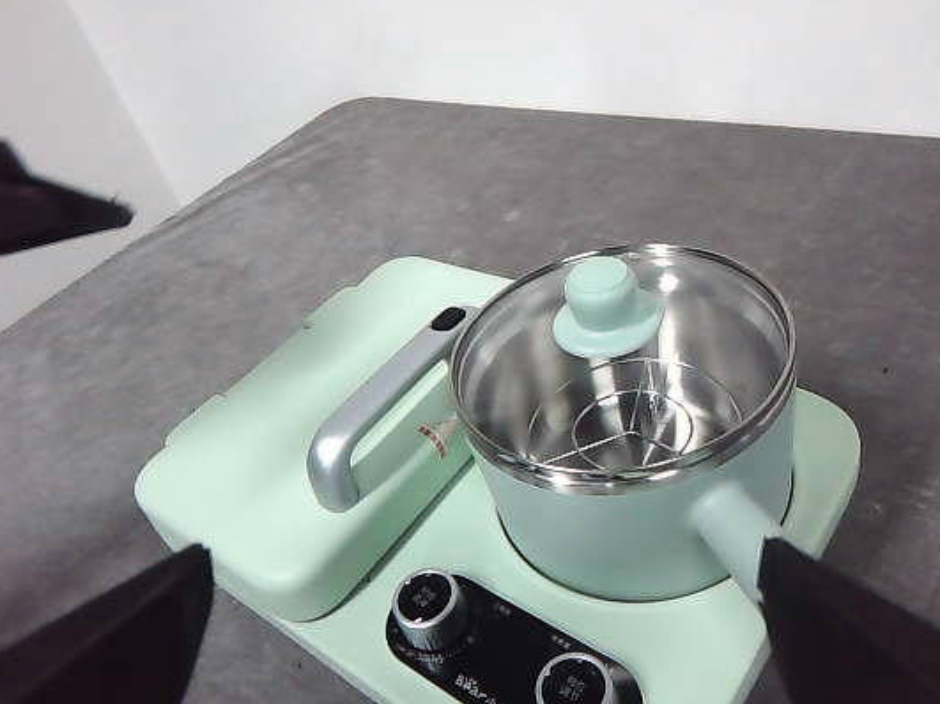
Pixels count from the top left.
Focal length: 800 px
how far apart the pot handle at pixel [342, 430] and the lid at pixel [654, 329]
Straight-line distance, the pot handle at pixel [342, 430] to the lid at pixel [654, 329]: 164 mm.
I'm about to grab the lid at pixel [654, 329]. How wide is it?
To fit around the lid at pixel [654, 329], the fingers should spread 102 mm.
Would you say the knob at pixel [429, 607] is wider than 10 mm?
Yep
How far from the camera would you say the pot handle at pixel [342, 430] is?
The distance from the camera to the pot handle at pixel [342, 430] is 403 mm.
